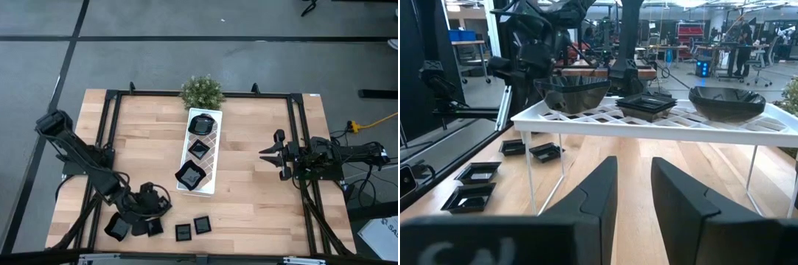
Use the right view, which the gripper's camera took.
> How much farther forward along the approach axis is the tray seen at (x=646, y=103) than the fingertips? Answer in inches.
9.1 in
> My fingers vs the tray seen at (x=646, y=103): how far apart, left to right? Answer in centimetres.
right by 3.4 cm
